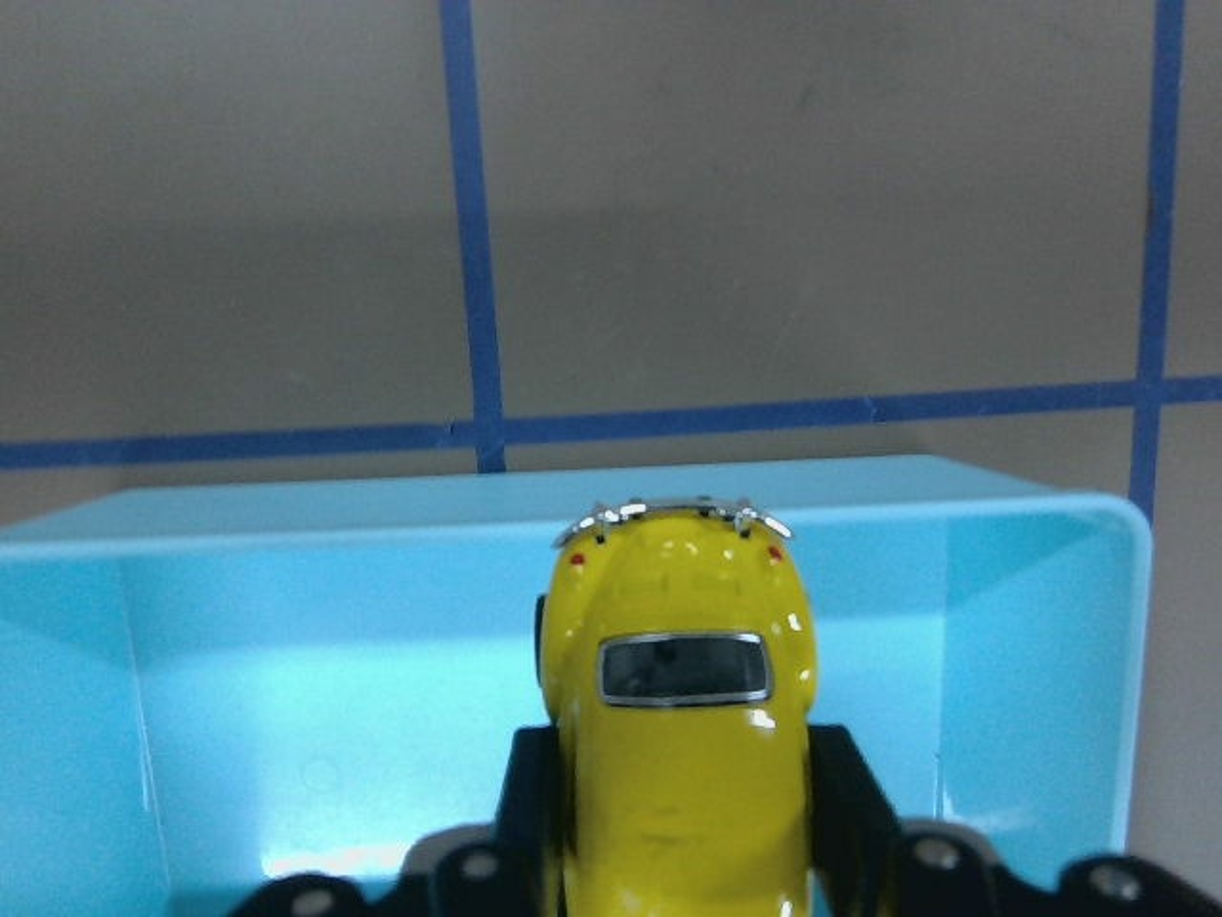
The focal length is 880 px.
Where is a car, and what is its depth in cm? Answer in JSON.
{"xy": [676, 658], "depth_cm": 14.3}
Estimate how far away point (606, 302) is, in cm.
30.8
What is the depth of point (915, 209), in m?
0.31
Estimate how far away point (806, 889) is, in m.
0.14
